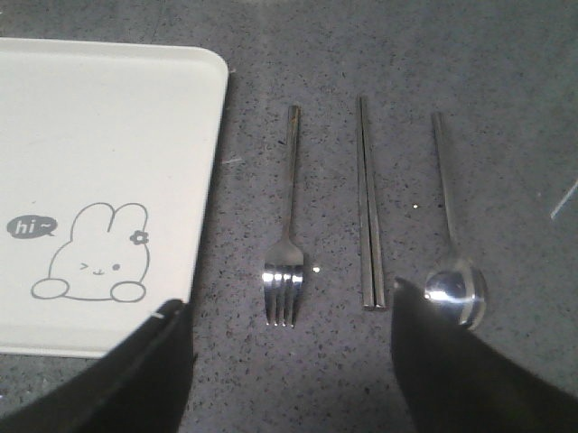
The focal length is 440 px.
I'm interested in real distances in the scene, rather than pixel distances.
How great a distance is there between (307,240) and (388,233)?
55 mm

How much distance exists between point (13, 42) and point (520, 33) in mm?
468

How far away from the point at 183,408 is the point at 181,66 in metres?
0.336

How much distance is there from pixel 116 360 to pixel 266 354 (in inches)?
7.00

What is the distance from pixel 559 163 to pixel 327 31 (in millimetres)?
234

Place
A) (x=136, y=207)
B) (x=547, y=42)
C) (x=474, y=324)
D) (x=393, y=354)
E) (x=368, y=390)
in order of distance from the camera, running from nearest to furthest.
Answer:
(x=393, y=354)
(x=368, y=390)
(x=474, y=324)
(x=136, y=207)
(x=547, y=42)

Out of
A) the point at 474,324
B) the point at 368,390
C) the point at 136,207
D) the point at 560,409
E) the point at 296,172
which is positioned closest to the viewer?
the point at 560,409

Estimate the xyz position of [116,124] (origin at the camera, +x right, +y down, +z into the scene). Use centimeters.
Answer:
(-13.2, -6.3, 34.9)

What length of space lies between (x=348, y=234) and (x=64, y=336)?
0.593 ft

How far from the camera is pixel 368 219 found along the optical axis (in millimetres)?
304

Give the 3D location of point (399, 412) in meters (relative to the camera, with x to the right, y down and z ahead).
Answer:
(0.059, 0.109, 0.235)

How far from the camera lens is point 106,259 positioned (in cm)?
28.1

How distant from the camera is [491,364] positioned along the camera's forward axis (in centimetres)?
7.8

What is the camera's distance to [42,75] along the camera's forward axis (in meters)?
0.380

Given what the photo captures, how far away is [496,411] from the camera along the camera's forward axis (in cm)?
6.5

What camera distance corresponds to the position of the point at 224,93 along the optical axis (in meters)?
0.361

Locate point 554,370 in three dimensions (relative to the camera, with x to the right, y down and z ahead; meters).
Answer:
(0.149, 0.091, 0.249)

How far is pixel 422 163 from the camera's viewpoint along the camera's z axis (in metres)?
0.335

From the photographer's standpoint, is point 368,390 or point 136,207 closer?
point 368,390

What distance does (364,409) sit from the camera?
236 millimetres

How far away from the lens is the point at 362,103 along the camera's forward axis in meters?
0.371

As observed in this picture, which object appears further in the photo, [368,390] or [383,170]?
[383,170]

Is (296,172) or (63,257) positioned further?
(296,172)
